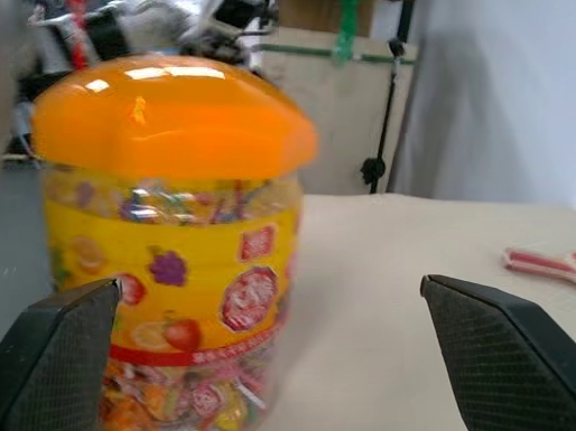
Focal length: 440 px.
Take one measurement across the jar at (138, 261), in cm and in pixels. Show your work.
Real size ≈ 12.4 cm
Endpoints: (53, 273), (296, 241)
Size in pixels = √((296 - 53)² + (273 - 241)²) = 245 px
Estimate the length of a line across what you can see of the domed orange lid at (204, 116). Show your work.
Real size ≈ 12.4 cm
Endpoints: (35, 115), (306, 118)
Size in pixels = √((306 - 35)² + (118 - 115)²) = 271 px
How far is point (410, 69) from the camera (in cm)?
118.5
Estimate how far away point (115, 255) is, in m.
0.192
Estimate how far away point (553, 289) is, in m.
0.496
